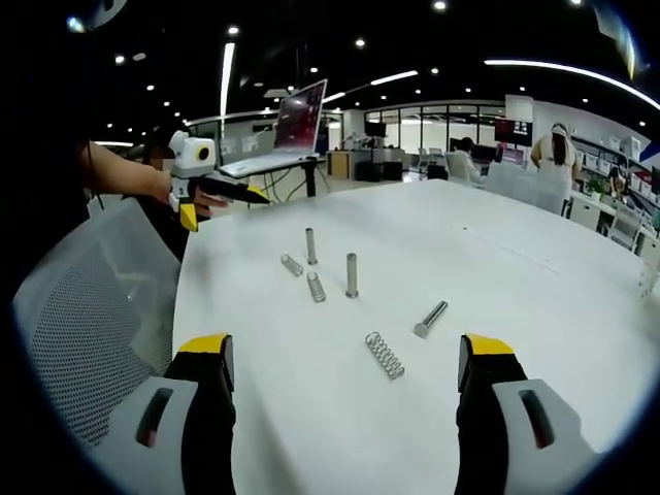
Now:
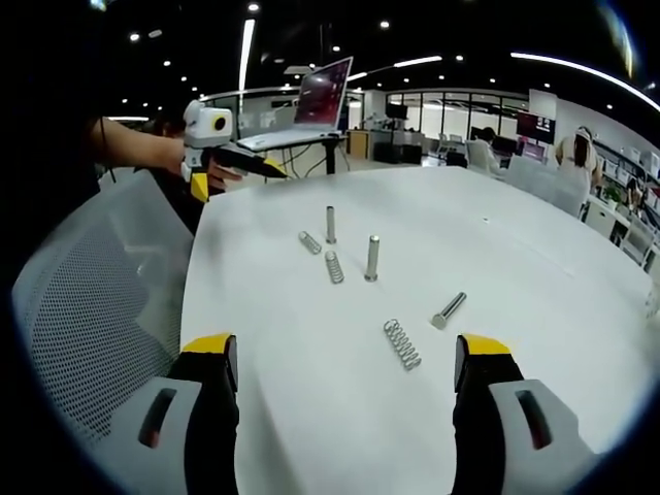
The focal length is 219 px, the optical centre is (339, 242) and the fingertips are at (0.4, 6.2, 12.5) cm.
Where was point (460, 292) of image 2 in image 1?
[441, 301]
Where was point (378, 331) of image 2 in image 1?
[361, 344]
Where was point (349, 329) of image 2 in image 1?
[332, 344]
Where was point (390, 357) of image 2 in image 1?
[374, 368]
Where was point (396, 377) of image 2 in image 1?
[381, 387]
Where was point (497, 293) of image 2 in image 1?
[479, 298]
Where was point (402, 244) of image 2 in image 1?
[381, 261]
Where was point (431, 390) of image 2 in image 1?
[418, 397]
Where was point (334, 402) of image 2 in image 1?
[324, 413]
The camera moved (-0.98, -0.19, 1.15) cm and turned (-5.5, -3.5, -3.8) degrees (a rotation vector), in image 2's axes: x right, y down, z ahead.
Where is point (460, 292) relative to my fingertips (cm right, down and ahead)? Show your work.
Same point in image 1: (441, 301)
Lens distortion: too large to triangulate
Depth by eye ≈ 22.9 cm
Right of the camera ≈ 14.6 cm
Down from the camera ≈ 6.0 cm
Offset = (right, down, depth) - fingertips = (14.6, 6.0, 22.9) - (0.4, 6.2, 12.5) = (14.2, -0.2, 10.4) cm
Between the fingers? no
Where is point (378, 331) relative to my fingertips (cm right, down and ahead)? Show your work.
Same point in image 1: (361, 344)
Lens distortion: too large to triangulate
Depth by eye ≈ 19.7 cm
Right of the camera ≈ 3.8 cm
Down from the camera ≈ 8.7 cm
Offset = (right, down, depth) - fingertips = (3.8, 8.7, 19.7) - (0.4, 6.2, 12.5) = (3.4, 2.5, 7.2) cm
Between the fingers? no
